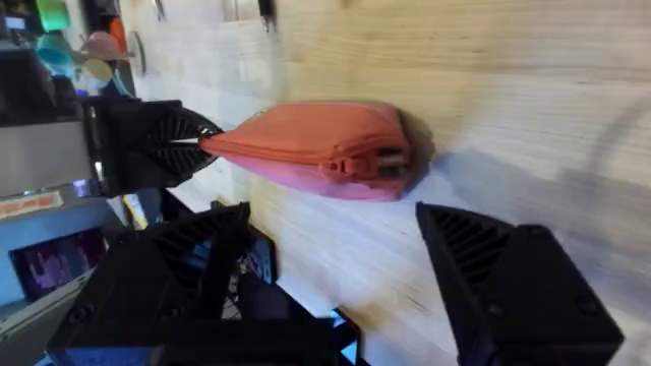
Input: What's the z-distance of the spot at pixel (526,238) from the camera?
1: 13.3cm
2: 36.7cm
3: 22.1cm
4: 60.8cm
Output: 1: 13.3cm
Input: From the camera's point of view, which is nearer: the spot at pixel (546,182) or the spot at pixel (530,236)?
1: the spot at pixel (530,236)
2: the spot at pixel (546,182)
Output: 1: the spot at pixel (530,236)
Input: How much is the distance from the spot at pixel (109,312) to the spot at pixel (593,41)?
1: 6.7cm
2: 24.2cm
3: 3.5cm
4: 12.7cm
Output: 2: 24.2cm
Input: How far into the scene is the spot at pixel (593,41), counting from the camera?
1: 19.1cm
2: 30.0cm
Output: 1: 19.1cm
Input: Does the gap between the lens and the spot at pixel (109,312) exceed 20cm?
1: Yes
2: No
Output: 2: No
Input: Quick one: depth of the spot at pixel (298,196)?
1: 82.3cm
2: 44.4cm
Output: 2: 44.4cm
